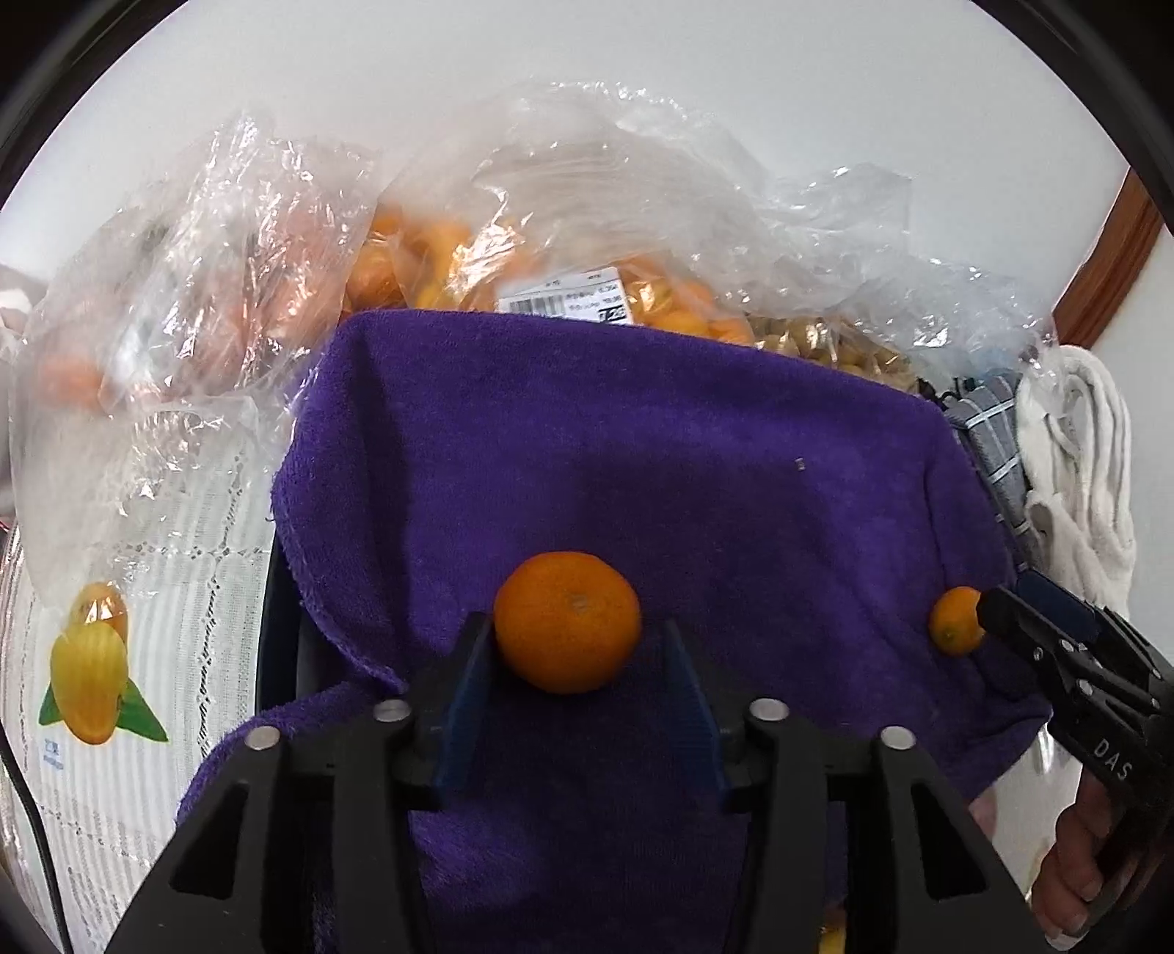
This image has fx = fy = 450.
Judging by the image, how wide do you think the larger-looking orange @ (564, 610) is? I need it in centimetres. 3.7
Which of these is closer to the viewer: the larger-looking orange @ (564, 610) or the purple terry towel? larger-looking orange
